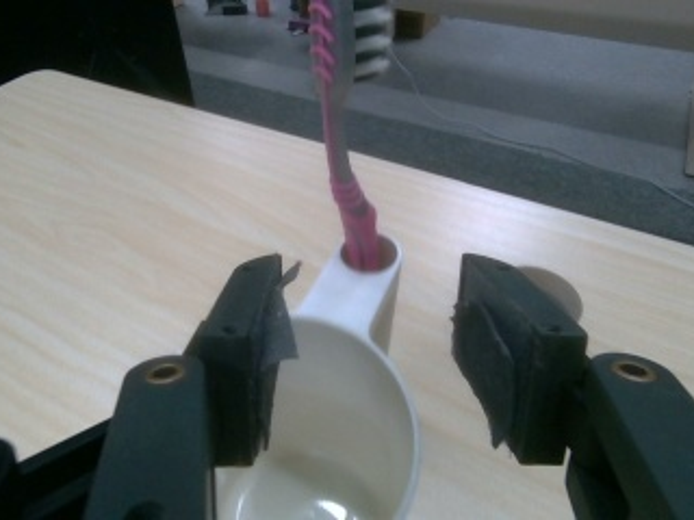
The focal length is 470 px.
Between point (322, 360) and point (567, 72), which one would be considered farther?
point (567, 72)

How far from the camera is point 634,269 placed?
28.6 cm

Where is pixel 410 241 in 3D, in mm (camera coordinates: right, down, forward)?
(41, -12, 306)

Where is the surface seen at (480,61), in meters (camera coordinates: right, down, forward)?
(0.520, -0.777, 1.859)

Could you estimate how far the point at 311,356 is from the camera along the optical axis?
151mm

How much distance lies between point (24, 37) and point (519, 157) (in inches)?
54.75

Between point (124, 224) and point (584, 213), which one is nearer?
point (124, 224)

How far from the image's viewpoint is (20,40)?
115.4 centimetres

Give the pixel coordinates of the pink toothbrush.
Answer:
(341, 141)

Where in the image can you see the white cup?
(330, 434)

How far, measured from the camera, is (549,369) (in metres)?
0.072

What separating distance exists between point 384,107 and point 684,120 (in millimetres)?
962

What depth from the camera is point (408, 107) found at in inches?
64.63

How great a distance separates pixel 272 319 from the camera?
86 millimetres

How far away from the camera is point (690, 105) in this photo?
161.2cm

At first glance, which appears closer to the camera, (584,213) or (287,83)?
(584,213)

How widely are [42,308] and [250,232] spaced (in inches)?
5.23

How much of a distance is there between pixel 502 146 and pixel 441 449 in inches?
55.46

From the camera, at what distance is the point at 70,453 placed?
60 mm

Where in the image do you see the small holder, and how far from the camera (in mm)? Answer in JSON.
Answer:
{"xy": [371, 284], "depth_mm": 154}
